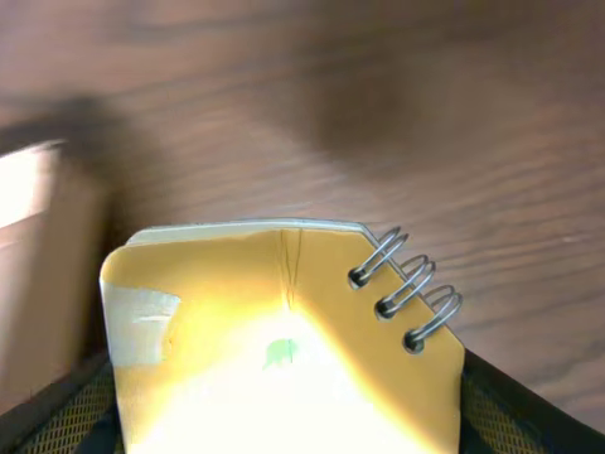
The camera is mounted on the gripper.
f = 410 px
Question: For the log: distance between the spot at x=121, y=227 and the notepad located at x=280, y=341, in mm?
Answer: The spot at x=121, y=227 and the notepad located at x=280, y=341 sit about 186 millimeters from each other.

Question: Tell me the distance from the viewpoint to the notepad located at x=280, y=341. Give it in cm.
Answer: From the viewpoint of this photo, the notepad located at x=280, y=341 is 8 centimeters away.

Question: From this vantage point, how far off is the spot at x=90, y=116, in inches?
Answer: The depth of the spot at x=90, y=116 is 9 inches.

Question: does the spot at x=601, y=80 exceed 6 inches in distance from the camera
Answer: yep

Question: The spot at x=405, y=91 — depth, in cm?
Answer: Looking through the camera, the spot at x=405, y=91 is about 20 centimeters away.

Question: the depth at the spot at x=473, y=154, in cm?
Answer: From where the picture was taken, the spot at x=473, y=154 is about 20 centimeters away.

